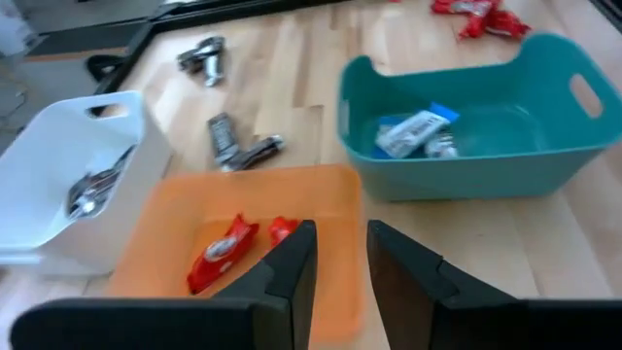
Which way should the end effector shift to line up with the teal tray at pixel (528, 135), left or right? Right.
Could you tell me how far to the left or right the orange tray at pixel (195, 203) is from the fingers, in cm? 12.6 centimetres left.
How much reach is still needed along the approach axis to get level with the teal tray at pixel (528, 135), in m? 0.209 metres.
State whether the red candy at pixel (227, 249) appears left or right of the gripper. Left.
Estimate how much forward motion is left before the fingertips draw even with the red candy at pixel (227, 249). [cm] 14.0 centimetres.
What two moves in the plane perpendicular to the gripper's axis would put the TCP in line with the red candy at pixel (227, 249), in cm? 8.6 centimetres left / 9.7 centimetres down.
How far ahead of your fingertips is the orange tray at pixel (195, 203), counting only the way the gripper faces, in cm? 18.2 centimetres.
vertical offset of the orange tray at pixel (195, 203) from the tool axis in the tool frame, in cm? 7.3 centimetres down.
